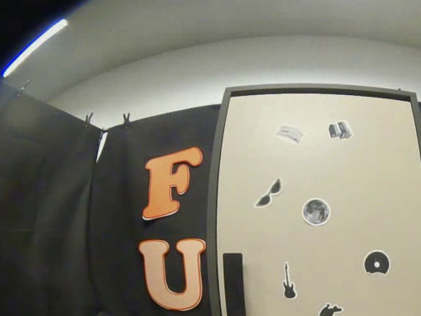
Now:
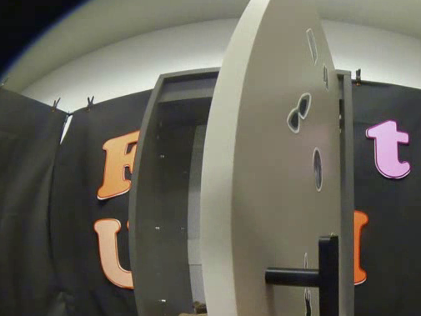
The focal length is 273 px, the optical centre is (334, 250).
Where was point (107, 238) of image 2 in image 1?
[153, 260]
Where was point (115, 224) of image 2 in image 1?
[163, 246]
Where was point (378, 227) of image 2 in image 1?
out of view
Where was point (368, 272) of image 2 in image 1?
hidden
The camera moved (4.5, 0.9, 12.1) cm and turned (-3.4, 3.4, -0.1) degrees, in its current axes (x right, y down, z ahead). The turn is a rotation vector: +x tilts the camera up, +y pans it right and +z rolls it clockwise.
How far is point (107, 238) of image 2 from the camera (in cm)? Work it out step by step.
Match in image 1: (153, 260)
Lens distortion: too large to triangulate
Estimated depth ≈ 69.1 cm
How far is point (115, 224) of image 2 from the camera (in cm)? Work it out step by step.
Match in image 1: (163, 246)
Lens distortion: too large to triangulate
Estimated depth ≈ 69.5 cm
